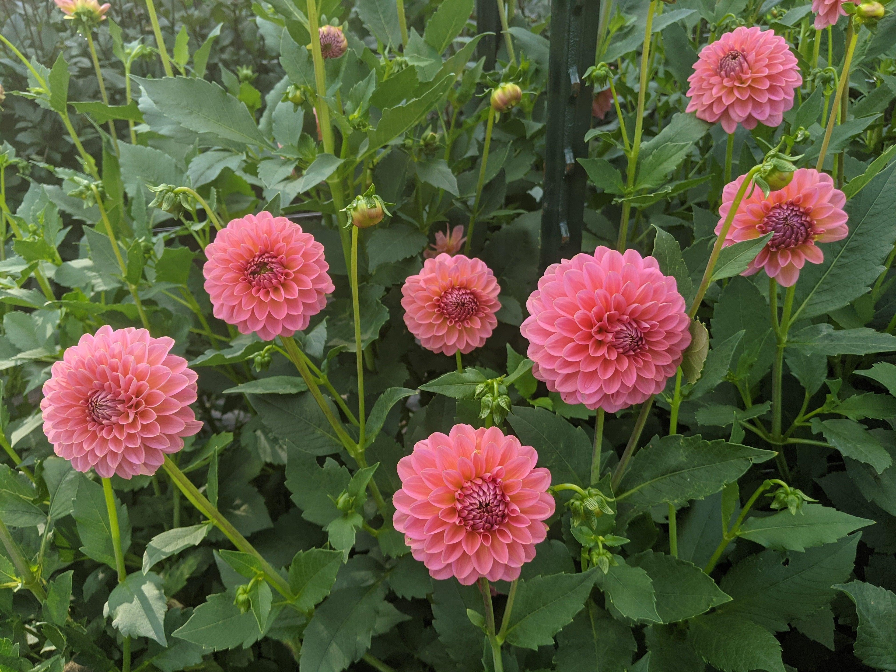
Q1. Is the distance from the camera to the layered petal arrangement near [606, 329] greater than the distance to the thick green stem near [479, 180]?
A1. no

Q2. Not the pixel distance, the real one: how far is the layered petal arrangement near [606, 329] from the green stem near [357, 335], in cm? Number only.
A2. 19.4

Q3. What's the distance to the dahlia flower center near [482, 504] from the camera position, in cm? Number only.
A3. 43.5

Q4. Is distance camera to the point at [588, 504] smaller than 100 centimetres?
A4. yes

